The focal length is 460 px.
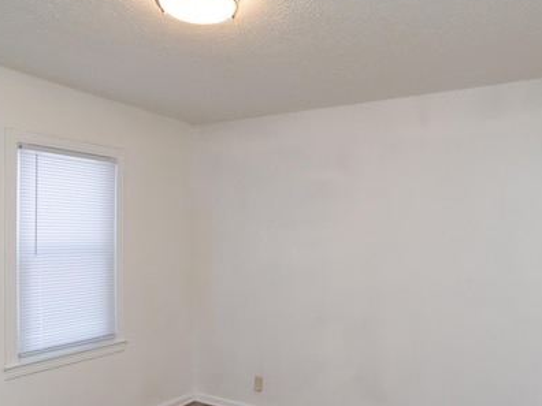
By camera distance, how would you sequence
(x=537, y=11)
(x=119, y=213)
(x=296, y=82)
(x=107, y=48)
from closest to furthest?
(x=537, y=11) → (x=107, y=48) → (x=296, y=82) → (x=119, y=213)

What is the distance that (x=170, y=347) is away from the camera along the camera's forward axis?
4.10 m

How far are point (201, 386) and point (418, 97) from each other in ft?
10.4

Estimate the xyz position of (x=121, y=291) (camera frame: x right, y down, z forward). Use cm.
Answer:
(-117, 71, 370)

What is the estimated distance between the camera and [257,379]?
3929 millimetres

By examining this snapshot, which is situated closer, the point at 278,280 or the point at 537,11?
the point at 537,11

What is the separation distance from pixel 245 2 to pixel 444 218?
196cm

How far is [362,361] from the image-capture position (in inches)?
134

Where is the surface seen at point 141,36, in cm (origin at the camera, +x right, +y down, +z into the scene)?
(-66, -86, 248)

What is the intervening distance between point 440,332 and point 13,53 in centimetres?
321

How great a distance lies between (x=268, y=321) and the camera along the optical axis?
3925mm

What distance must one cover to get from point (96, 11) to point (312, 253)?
2.28m

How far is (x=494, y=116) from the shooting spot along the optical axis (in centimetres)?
302

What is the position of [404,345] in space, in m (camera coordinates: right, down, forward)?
(0.98, 1.04, 3.23)

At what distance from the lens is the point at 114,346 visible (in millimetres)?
3622

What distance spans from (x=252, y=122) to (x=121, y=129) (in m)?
1.09

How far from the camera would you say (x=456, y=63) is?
8.83ft

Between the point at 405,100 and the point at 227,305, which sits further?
the point at 227,305

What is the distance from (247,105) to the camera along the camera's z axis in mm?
3762

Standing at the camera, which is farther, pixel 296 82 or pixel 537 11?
pixel 296 82

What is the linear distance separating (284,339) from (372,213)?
1.32m

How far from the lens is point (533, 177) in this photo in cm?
285

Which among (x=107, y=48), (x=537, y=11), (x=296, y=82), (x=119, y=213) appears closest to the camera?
(x=537, y=11)
